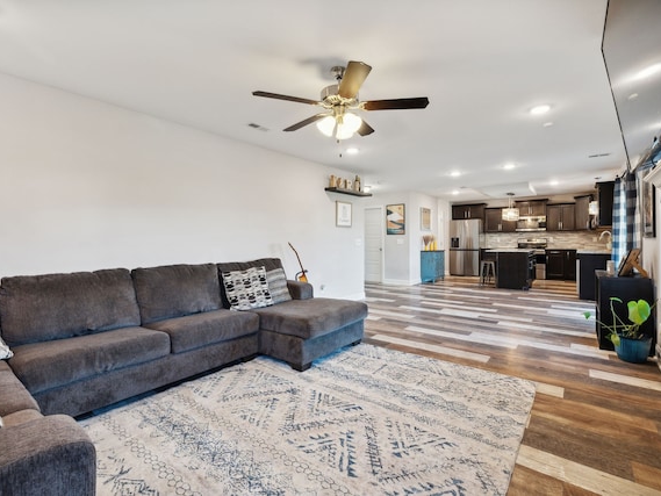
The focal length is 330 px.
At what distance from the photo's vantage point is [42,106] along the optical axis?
2.81 metres

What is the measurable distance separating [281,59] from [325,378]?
2484mm

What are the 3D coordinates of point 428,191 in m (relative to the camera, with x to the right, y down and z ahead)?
(2.47, -1.44, 8.33)

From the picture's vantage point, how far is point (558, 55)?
2.25m

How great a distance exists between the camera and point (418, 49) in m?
2.20

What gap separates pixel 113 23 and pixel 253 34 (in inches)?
32.1

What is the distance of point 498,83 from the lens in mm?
2668

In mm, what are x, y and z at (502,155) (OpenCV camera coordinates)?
(2583, -1393, 4905)

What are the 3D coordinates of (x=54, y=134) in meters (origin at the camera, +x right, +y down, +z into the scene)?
(-2.30, -0.95, 2.86)

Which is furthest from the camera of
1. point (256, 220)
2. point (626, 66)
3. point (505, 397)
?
point (256, 220)

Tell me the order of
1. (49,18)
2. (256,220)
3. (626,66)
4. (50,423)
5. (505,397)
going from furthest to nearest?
(256,220)
(505,397)
(49,18)
(626,66)
(50,423)

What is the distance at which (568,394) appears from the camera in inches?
95.6

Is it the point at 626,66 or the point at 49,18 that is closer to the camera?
the point at 626,66

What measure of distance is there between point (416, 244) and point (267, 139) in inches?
209

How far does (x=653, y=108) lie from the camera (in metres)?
1.35

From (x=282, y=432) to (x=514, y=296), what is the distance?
6.00 metres

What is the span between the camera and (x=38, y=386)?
6.48ft

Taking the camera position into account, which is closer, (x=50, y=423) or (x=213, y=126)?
(x=50, y=423)

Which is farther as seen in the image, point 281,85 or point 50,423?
point 281,85

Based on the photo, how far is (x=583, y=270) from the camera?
19.7ft

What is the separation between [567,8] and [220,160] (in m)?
3.46

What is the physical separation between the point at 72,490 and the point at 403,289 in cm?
696

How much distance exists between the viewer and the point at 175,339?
263 centimetres
